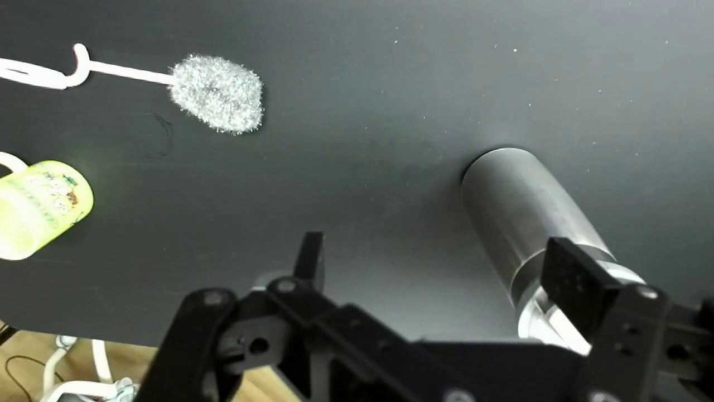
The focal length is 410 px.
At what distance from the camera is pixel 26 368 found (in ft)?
5.740

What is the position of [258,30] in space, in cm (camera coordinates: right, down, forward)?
(-10.5, -17.9, 42.5)

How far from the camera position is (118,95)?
1.534 ft

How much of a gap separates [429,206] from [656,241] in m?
0.279

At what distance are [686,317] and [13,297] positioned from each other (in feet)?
2.622

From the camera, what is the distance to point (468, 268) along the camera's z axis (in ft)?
1.768

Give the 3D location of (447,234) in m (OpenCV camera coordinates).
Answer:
(0.111, 0.039, 0.518)

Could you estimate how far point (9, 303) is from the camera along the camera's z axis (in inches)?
24.52

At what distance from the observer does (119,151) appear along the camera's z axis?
0.499m

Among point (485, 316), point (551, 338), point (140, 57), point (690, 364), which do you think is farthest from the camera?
point (485, 316)

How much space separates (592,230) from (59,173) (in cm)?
57.4

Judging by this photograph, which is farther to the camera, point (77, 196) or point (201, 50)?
point (77, 196)

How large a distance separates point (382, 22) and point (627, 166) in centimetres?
31.6

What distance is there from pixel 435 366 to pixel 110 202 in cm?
56.8

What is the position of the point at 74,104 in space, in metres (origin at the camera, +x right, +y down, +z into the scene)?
(-0.331, -0.115, 0.476)

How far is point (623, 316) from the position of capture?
0.320 ft

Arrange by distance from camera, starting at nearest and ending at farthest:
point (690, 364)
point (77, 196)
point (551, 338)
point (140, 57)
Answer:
1. point (690, 364)
2. point (551, 338)
3. point (140, 57)
4. point (77, 196)

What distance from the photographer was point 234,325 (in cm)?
10.5

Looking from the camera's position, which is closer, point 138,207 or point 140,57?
point 140,57

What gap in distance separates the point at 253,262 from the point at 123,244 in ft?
0.591

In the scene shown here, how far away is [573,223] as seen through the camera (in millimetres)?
311

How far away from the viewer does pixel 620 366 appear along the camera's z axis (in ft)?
0.262
